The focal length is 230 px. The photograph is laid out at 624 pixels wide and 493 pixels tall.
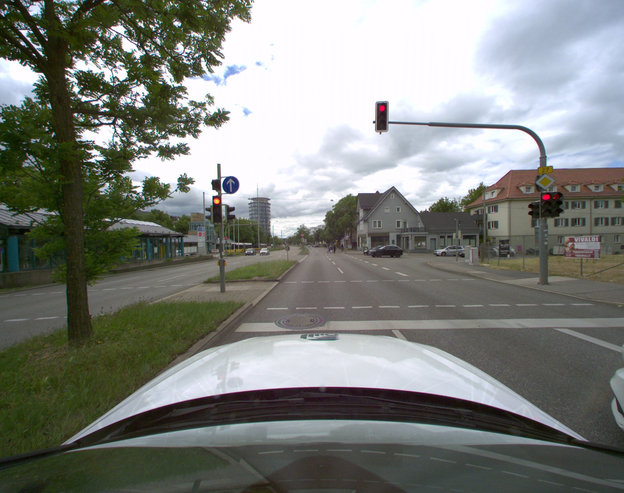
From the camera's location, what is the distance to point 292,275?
1218 centimetres

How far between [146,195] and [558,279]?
13294 mm

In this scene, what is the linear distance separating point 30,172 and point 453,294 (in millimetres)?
9154

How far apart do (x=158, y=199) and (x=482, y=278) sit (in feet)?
39.9

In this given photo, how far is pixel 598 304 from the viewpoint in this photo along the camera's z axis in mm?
5775

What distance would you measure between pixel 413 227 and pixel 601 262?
2715 centimetres

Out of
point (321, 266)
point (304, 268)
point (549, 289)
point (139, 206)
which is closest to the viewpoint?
point (139, 206)

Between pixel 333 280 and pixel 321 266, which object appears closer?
pixel 333 280

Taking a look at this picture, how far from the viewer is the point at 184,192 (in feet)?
12.9

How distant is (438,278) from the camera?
1062 cm

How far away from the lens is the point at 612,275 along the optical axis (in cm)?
876

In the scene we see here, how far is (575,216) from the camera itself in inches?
1553

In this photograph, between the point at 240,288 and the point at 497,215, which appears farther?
the point at 497,215

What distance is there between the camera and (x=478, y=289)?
7.96m

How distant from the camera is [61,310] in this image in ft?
20.8

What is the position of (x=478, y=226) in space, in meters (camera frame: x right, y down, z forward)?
(32.59, -3.76, 46.83)

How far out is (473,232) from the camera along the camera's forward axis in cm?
3944

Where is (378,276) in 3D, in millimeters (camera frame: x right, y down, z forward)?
(2983, 1493, 11227)

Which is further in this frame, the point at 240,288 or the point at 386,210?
the point at 386,210

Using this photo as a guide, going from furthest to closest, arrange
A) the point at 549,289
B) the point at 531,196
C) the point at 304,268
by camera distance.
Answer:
the point at 531,196
the point at 304,268
the point at 549,289

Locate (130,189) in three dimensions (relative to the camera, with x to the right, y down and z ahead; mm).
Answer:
(-3107, -915, 3897)

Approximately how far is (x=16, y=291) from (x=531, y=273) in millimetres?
23463

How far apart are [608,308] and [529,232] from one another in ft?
147
